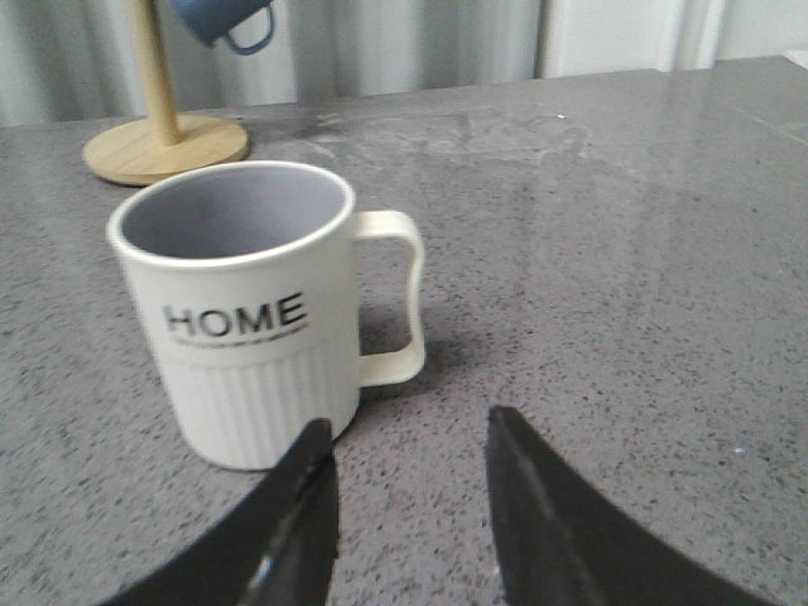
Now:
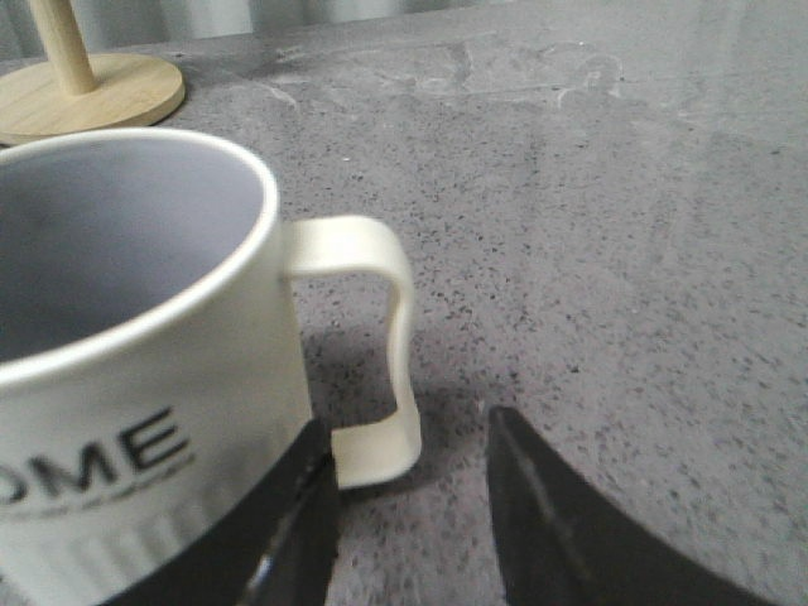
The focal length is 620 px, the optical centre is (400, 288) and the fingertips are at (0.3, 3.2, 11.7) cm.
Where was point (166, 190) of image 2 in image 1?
[281, 196]
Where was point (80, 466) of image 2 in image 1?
[257, 316]
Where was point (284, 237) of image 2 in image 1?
[354, 220]
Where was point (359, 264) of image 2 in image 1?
[395, 234]
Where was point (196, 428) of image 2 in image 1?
[310, 308]
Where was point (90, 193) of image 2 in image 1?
[234, 199]
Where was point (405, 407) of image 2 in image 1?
[417, 337]
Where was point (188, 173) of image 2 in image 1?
[295, 187]
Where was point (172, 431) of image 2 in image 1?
[300, 306]
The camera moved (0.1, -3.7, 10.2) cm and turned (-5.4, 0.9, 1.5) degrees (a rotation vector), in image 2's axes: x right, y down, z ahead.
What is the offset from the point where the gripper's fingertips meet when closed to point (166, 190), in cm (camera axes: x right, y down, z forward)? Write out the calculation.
Same point in image 1: (281, 196)
Lens distortion: small
With the camera's turn undone = (281, 196) rotated by (5.4, -0.9, -1.5) degrees = (265, 138)
Parallax in x = 265 - 166 = 99 px
Pixels from centre = 265 - 400 = -135 px
Depth = (focal length · move right - pixels from centre · move ahead) / parallax = (620 · 0.1 - (-135) · 10.2) / 99 = (62 - (-1377)) / 99 = 1439 / 99 = 14.5 cm
Right of the camera = (x - centre x) · depth / focal length = (166 - 400) · 14.5 / 620 = -5.5 cm
Down from the camera = (y - centre y) · depth / focal length = (190 - 288) · 14.5 / 620 = -2.3 cm
From the fingertips = (right, down, depth) - fingertips = (-5.5, -2.3, 14.5) - (0.3, 3.2, 11.7) = (-5.8, -5.5, 2.8) cm
Between the fingers? no
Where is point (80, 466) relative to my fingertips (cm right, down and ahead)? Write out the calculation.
Same point in image 1: (257, 316)
Lens distortion: small
With the camera's turn undone = (257, 316) rotated by (5.4, -0.9, -1.5) degrees = (247, 261)
Parallax in y = 261 - 466 = -205 px
Pixels from centre = 261 - 288 = -27 px
Depth = (focal length · move down - pixels from centre · move ahead) / parallax = (620 · (-3.7) - (-27) · 10.2) / (-205) = (-2294 - (-275.4)) / (-205) = -2018.6 / (-205) = 9.8 cm
Right of the camera = (x - centre x) · depth / focal length = (80 - 400) · 9.8 / 620 = -5.1 cm
Down from the camera = (y - centre y) · depth / focal length = (466 - 288) · 9.8 / 620 = 2.8 cm
From the fingertips = (right, down, depth) - fingertips = (-5.1, 2.8, 9.8) - (0.3, 3.2, 11.7) = (-5.4, -0.4, -1.9) cm
Between the fingers? no
